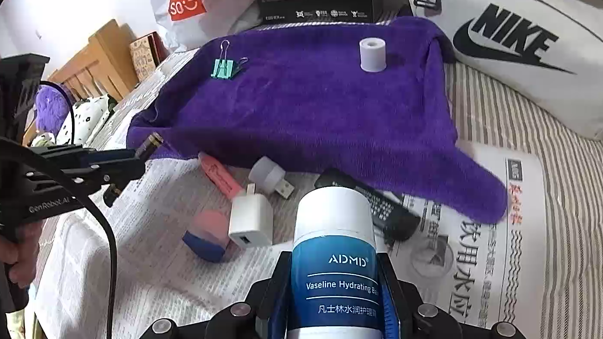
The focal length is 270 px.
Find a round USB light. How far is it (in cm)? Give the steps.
Location: (269, 177)
Opposite edges: (253, 167), (291, 193)
Size in the image = sqrt((291 - 253)^2 + (193 - 167)^2) = 46 px
True size ≈ 3.5 cm
Distance from the camera = focal length * true size / size in the image = 270 * 3.5 / 46 = 20.5 cm
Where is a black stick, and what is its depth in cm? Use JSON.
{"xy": [385, 207], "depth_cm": 17.6}
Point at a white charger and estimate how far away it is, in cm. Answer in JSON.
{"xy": [250, 220], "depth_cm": 16.6}
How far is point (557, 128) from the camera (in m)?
0.209
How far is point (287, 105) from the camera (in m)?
0.258
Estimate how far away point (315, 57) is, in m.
0.308
